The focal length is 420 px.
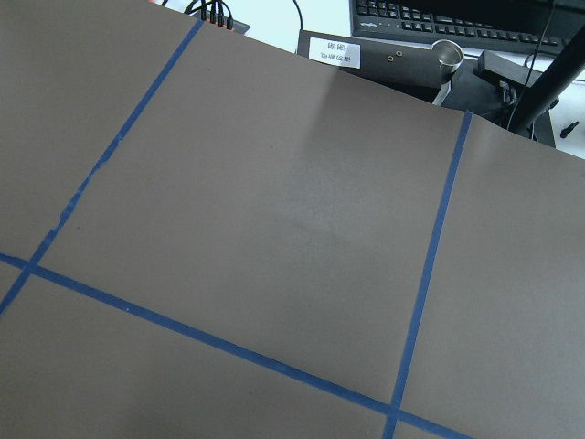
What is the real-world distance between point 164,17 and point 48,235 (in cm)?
34.4

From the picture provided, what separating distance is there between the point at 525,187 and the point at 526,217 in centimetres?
4.4

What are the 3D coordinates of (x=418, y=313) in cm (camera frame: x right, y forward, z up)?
(13.7, 46.6, -10.5)

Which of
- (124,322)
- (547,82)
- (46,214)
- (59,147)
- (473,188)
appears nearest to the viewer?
(124,322)

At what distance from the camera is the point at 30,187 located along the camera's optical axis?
0.473m

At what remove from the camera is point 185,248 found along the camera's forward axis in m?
0.466

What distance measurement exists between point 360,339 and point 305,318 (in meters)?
0.062

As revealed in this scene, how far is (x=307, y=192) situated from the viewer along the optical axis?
511 millimetres

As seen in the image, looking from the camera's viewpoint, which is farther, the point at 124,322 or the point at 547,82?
the point at 547,82

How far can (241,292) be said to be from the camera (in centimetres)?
45.3

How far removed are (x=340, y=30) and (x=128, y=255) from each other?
551 mm

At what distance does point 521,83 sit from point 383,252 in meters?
0.432

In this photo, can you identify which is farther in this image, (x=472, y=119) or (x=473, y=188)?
(x=472, y=119)

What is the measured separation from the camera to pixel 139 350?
41.8 centimetres

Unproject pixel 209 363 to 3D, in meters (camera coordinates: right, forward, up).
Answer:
(-0.084, 0.421, -0.145)

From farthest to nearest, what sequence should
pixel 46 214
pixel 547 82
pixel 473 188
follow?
pixel 547 82, pixel 473 188, pixel 46 214

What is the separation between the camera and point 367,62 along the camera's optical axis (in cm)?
65.2

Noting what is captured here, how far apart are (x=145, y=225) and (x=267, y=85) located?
247 millimetres

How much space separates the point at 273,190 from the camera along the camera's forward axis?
0.507 metres

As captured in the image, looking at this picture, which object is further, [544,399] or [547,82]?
[547,82]

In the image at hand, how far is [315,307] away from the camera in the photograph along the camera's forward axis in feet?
1.495

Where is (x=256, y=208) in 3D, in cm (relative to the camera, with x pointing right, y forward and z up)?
(-4.4, 49.5, 1.2)

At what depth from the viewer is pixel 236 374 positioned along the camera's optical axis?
420mm
